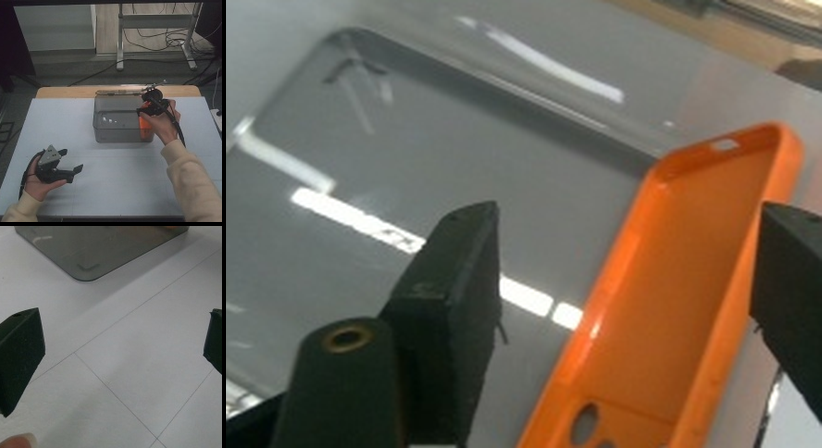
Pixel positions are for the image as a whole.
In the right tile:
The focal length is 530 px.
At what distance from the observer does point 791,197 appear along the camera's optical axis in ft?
0.548

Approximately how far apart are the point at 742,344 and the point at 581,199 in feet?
0.360

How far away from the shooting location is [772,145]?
0.186m

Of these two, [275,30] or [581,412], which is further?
[275,30]

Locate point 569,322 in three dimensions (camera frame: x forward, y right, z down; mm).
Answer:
(220, 19, 40)

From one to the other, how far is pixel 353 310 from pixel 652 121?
6.24 inches

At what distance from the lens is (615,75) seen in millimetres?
263

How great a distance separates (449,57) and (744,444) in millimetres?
219

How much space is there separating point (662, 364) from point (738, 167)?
81 mm

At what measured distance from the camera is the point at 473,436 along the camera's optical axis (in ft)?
0.673

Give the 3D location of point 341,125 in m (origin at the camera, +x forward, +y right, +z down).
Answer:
(0.256, -0.084, -0.046)

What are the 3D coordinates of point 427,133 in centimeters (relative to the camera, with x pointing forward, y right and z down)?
(25.3, -4.4, -4.2)

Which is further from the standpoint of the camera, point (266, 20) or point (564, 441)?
point (266, 20)

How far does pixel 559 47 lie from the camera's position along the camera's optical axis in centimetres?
27.0

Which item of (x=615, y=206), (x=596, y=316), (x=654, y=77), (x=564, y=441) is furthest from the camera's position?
(x=654, y=77)

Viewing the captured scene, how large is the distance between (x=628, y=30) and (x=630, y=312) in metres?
0.152

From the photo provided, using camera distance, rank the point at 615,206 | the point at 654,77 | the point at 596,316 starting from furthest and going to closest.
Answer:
the point at 654,77 → the point at 615,206 → the point at 596,316

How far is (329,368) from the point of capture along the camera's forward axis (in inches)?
2.58

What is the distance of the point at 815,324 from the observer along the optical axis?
0.076 m

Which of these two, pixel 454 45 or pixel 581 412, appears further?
pixel 454 45

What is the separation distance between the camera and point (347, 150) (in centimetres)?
25.1

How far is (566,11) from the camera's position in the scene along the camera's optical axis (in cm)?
27.8

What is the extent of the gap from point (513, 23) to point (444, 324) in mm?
235
